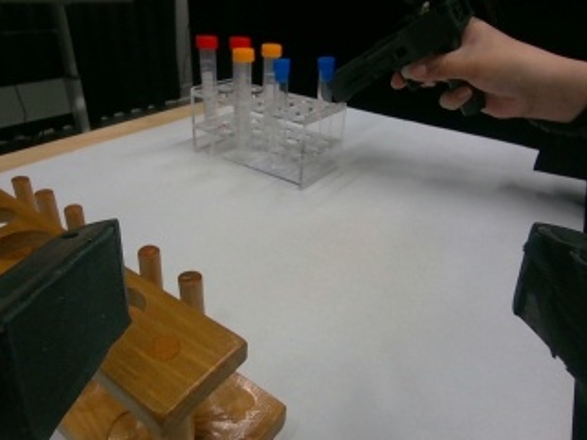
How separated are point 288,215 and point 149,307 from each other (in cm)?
23.4

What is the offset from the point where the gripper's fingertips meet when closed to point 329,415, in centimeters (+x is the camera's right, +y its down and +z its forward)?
(1.1, 9.0, 8.5)

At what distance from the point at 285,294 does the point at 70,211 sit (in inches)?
5.55

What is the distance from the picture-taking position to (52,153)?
493mm

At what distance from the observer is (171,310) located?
13.4cm

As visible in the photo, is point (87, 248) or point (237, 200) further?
point (237, 200)

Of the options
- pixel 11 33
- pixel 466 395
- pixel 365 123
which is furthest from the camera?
pixel 11 33

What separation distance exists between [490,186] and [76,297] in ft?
1.478

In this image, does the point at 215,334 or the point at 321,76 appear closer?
the point at 215,334

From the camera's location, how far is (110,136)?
1.825 feet

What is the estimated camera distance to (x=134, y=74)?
2.400 metres

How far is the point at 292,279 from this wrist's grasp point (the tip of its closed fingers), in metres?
0.175

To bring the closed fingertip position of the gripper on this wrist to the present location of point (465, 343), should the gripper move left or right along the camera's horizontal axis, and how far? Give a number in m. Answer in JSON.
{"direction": "right", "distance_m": 0.098}

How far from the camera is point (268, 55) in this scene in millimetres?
426

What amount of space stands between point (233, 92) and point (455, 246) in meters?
0.266

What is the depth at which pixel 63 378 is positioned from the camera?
2.59 inches

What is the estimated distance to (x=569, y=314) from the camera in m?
0.075

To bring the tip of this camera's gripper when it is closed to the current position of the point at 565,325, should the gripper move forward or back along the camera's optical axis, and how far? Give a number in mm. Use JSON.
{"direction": "back", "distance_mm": 38}

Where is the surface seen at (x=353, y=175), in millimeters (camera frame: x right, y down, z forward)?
(66, -50, 445)

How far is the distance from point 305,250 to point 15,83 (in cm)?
179.0

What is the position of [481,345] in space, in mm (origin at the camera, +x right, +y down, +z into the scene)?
(114, 76, 244)

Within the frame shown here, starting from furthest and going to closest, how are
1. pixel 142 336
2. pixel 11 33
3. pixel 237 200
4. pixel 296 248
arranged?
pixel 11 33 → pixel 237 200 → pixel 296 248 → pixel 142 336

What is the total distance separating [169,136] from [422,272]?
1.196ft

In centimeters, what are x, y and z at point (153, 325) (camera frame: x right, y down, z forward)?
(-4.6, 3.4, 12.8)

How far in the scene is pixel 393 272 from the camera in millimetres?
301

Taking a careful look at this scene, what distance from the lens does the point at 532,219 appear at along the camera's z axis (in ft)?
1.255

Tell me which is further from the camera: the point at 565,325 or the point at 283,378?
the point at 283,378
